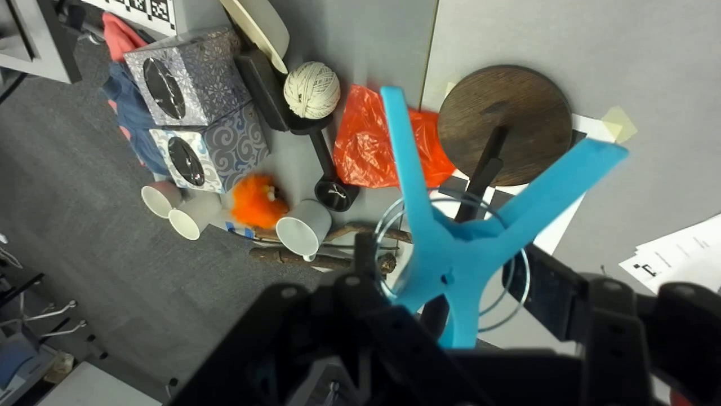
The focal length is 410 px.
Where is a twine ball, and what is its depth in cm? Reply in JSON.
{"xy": [311, 89], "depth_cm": 57.8}
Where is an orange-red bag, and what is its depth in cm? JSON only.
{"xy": [364, 159], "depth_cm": 65.3}
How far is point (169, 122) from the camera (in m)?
0.64
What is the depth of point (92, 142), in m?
2.57
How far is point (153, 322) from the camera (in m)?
3.86
